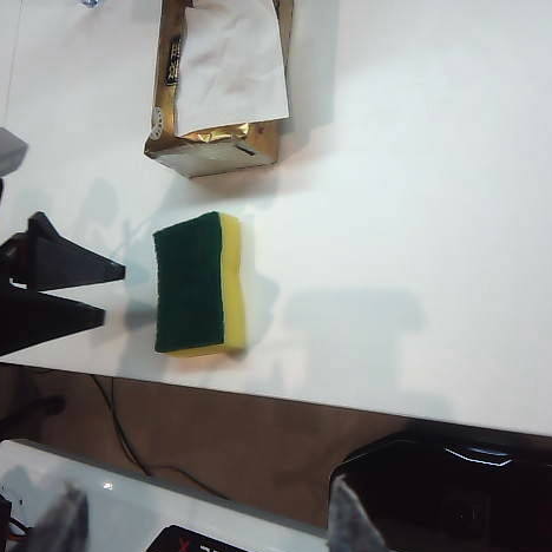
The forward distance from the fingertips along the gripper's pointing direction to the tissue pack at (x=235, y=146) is 31.8 centimeters.
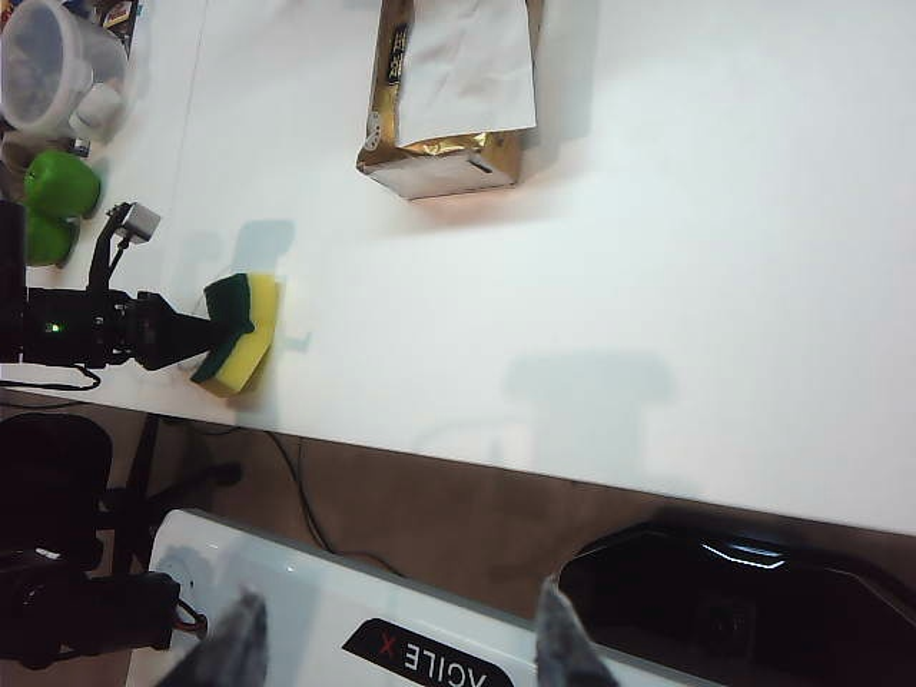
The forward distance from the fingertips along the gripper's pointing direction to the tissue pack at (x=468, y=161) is 32.2 centimeters.
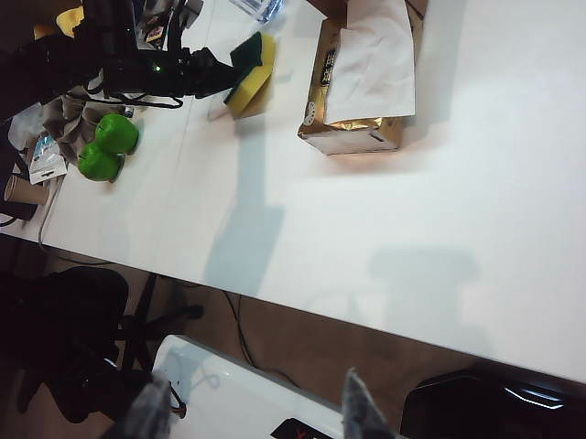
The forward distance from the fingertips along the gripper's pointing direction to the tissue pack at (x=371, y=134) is 31.6 centimeters.
